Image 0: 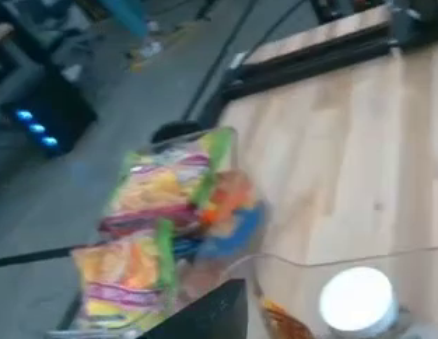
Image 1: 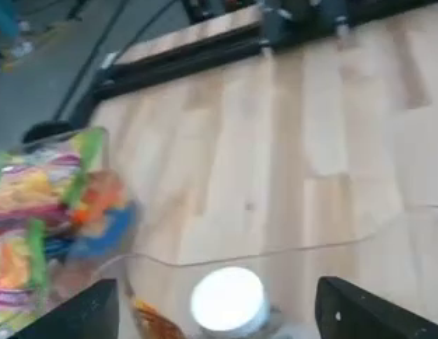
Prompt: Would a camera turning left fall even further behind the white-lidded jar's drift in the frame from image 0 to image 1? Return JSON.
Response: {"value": "no"}

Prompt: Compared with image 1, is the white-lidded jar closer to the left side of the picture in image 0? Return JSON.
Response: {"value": "no"}

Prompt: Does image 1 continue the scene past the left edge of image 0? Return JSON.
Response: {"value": "no"}

